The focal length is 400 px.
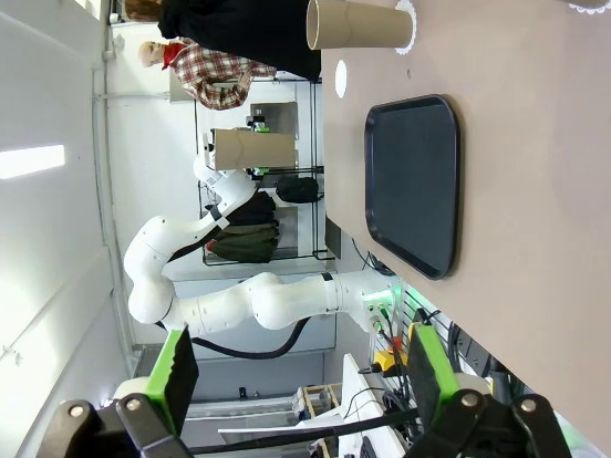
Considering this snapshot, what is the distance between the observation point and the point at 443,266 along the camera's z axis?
1.849ft

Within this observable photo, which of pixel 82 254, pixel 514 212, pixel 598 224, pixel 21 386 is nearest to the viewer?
pixel 598 224

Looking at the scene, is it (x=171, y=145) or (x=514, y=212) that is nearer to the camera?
(x=514, y=212)

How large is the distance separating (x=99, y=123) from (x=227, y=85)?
2318 mm

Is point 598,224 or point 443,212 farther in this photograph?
point 443,212

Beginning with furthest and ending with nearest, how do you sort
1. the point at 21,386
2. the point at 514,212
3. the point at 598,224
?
the point at 21,386
the point at 514,212
the point at 598,224

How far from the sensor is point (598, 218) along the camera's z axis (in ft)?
0.98

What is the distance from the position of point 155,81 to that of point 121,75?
43.4 cm

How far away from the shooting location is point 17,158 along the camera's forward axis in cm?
228.2

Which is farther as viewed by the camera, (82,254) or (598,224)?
(82,254)

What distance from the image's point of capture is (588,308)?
0.32m

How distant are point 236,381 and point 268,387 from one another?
1.275ft

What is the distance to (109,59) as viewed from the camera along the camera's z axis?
394.1 centimetres

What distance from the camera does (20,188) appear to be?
233.6 centimetres

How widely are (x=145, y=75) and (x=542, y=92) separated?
4.47 meters

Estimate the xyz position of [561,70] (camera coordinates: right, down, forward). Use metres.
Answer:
(0.254, -0.153, 0.319)

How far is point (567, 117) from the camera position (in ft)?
1.06

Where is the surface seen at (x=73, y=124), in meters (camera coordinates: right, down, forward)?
(-2.113, -0.967, 3.198)

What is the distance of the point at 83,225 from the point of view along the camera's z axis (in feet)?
11.17

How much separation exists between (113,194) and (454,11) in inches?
175.05

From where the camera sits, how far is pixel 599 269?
0.981 feet

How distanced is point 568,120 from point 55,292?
335.8 cm

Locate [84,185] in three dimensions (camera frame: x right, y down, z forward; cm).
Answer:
(-210.1, -42.0, 344.7)
